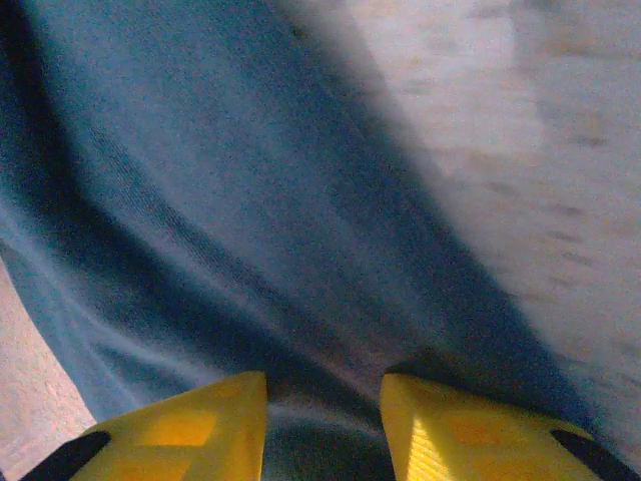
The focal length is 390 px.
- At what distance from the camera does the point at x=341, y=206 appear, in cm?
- 7cm
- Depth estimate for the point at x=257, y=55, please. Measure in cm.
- 7cm
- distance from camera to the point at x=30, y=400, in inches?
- 11in
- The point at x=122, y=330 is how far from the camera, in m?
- 0.11m
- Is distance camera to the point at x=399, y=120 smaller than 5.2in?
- yes
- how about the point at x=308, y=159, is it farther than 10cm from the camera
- no
